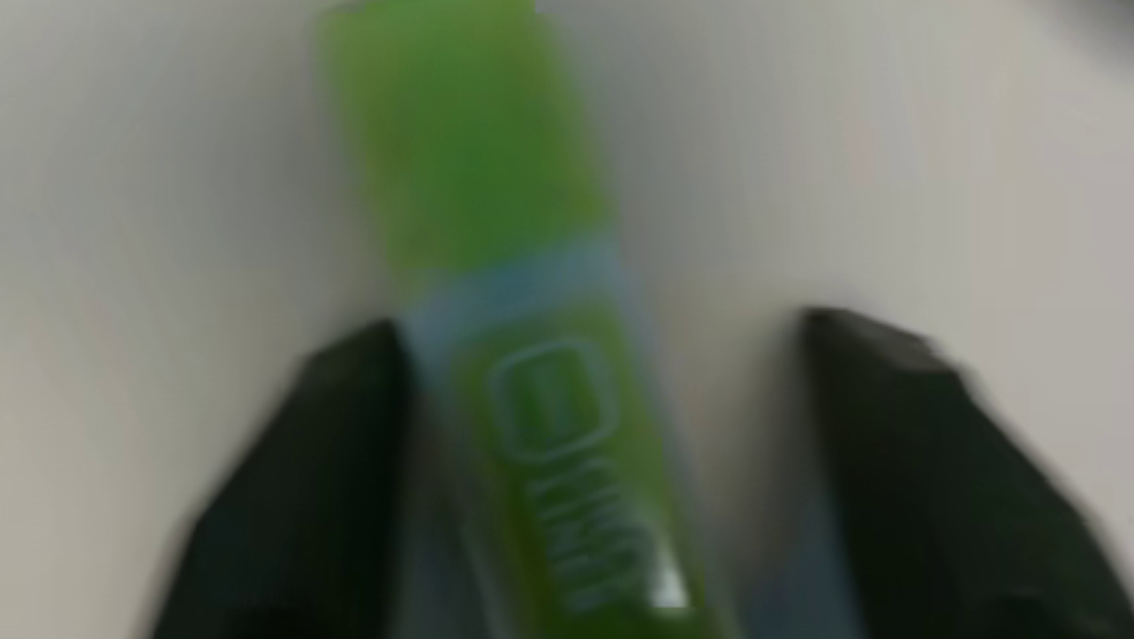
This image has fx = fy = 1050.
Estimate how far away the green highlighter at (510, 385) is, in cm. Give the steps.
Real size ≈ 2.0 cm
Opposite edges: (436, 407), (642, 346)
Size in the image = √((642 − 436)² + (407 − 346)²) = 215 px
Distance from the camera = focal length × real size / size in the image = 1050 × 2.0 / 215 = 9.8 cm
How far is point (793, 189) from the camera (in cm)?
11.6
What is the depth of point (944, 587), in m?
0.080
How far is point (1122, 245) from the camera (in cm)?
11.3
